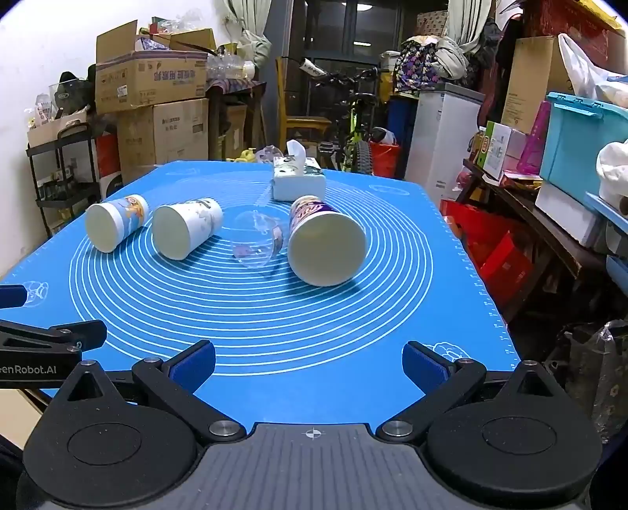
Along the viewing direction, how far away is the tissue box? A rough figure will do. Reply in plain English. Don't guess: give missing if it isn't shown.
Answer:
Somewhere near 49 centimeters.
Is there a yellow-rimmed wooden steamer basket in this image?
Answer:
No
Point to a side table. Don't guess: give missing if it isn't shown.
Answer:
<533, 208>
At which pixel can you see the purple printed cup, and how far away, in cm? Don't guess: give missing if it isn't shown.
Answer:
<323, 243>, 29 centimeters
